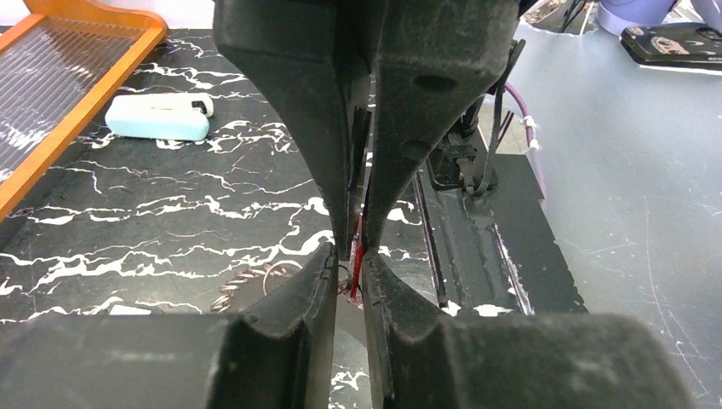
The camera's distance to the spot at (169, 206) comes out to 35 cm.
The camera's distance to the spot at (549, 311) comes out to 31 cm.
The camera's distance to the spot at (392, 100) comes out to 7 cm.
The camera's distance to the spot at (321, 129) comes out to 9 cm.
